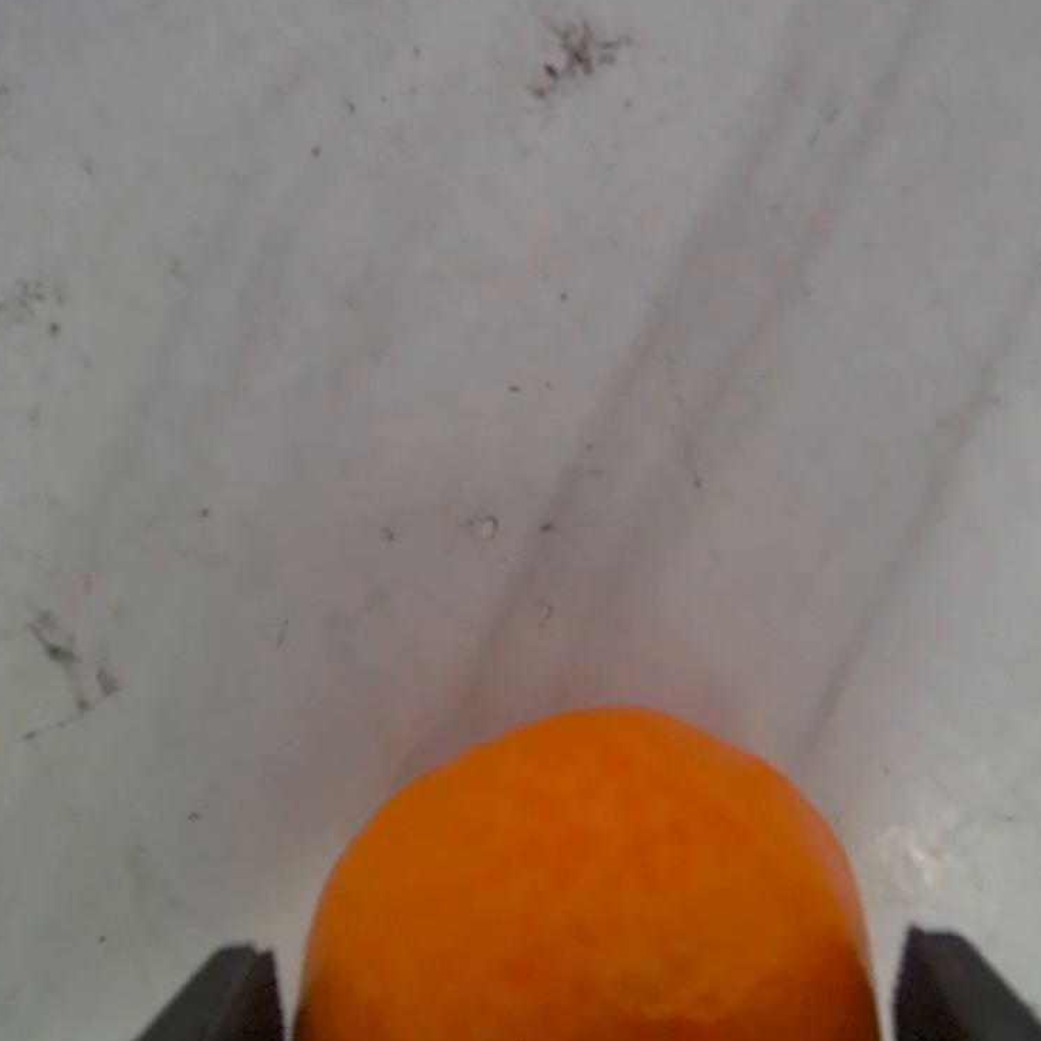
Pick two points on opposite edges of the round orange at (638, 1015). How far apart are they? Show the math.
Real span ~ 5.3 cm
Endpoints: (297, 1015), (876, 1015)
Span in the image = 876 - 297 = 579 px
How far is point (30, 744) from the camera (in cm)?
12.1
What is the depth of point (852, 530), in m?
0.126
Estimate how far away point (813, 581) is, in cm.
12.6
